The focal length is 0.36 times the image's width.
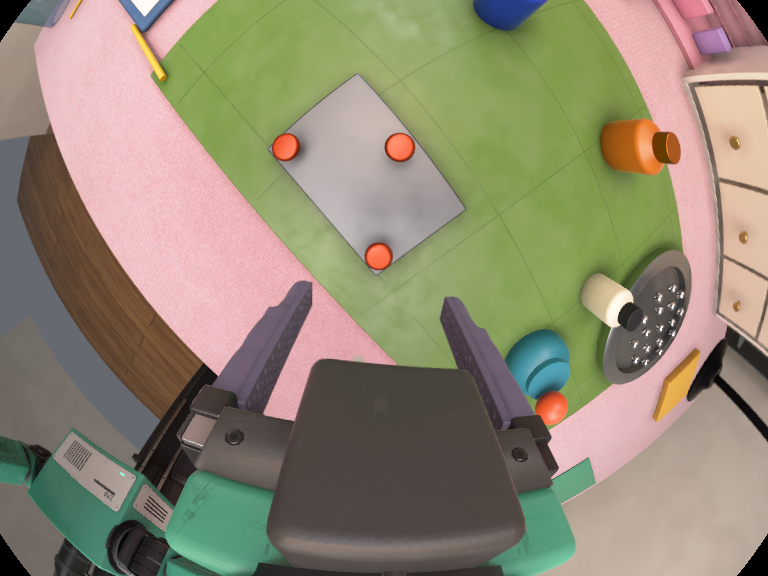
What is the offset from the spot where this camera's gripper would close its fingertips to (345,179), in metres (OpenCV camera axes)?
(-0.034, -0.114, 0.085)

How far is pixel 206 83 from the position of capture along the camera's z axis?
210 mm

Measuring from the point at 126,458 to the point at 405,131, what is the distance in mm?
4100

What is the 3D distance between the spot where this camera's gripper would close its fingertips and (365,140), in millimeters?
166

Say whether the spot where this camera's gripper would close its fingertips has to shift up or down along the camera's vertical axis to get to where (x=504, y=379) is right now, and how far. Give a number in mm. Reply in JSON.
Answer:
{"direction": "down", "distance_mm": 27}

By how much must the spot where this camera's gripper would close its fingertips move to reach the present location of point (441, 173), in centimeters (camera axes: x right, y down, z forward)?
(6.1, -12.1, 8.3)

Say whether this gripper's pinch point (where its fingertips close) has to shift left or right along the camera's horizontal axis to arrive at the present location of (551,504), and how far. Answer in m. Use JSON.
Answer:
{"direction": "right", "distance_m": 0.040}

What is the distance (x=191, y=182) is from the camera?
0.264m

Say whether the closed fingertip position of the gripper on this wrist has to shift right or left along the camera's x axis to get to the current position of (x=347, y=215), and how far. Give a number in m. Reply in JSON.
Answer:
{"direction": "left", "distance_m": 0.033}

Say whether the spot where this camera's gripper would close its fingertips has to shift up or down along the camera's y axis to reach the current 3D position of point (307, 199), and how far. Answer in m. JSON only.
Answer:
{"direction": "up", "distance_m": 0.102}

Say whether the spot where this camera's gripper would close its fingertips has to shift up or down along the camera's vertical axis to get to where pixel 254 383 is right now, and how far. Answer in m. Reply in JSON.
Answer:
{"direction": "down", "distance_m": 0.023}

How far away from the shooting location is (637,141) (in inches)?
6.88

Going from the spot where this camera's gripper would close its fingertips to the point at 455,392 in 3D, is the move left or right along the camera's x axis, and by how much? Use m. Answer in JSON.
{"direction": "right", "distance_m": 0.016}

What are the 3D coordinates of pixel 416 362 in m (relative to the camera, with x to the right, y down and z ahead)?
(0.043, 0.099, 0.356)

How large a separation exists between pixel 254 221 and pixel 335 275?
0.115 meters

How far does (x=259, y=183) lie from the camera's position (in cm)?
26.4

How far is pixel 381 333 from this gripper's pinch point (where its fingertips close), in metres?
0.176

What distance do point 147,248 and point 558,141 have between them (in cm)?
56.2

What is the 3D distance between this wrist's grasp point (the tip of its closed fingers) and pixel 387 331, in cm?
17.4

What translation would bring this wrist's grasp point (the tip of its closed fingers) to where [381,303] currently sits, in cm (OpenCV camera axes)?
(0.1, 1.0, 15.3)
